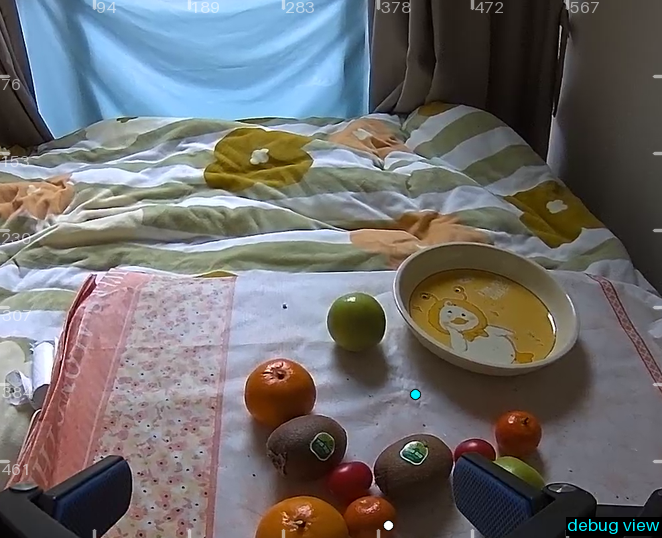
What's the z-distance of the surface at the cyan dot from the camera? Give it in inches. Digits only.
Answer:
17.3
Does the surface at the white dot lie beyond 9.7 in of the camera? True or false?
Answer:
True
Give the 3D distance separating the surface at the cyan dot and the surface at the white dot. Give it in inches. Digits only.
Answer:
5.8
